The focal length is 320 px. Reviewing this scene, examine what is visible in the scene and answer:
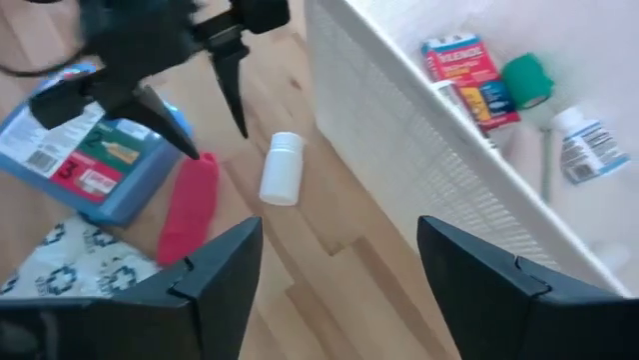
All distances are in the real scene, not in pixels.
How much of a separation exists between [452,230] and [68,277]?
32.8 cm

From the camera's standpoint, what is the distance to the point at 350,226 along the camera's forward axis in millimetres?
358

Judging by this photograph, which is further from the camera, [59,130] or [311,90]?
[311,90]

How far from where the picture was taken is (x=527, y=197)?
151 mm

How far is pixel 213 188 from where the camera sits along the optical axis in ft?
1.15

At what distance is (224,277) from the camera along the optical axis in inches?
2.78

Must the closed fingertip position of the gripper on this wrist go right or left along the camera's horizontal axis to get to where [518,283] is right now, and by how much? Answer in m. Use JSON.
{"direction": "right", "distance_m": 0.029}

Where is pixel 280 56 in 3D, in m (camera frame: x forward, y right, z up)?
(0.424, -0.051, 0.162)

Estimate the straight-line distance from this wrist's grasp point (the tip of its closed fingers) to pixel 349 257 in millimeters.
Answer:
248

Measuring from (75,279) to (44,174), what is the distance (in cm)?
10.6

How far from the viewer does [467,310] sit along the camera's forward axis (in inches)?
3.16

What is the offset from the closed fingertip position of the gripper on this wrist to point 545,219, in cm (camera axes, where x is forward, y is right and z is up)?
(4.0, 9.4, 0.1)

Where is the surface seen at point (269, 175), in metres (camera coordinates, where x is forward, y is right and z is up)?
(0.336, -0.051, 0.006)

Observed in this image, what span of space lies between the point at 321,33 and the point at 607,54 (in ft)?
0.91

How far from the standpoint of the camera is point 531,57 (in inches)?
14.07

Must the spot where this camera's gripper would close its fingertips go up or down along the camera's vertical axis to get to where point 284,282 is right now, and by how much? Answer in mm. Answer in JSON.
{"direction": "down", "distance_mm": 86}

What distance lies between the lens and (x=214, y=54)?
9.42 inches

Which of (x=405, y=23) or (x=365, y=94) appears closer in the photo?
(x=365, y=94)

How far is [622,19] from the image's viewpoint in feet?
0.92

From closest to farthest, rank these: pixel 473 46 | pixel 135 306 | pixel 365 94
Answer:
pixel 135 306, pixel 365 94, pixel 473 46

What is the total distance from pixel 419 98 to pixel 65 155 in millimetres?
332

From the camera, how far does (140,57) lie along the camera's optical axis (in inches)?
6.72

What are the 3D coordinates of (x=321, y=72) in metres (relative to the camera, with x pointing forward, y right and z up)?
(0.272, 0.002, 0.090)

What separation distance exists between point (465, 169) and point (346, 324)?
0.710 ft

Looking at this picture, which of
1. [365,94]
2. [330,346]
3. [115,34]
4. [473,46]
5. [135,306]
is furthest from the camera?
[473,46]

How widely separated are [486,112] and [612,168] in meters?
0.14

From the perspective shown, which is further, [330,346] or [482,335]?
[330,346]
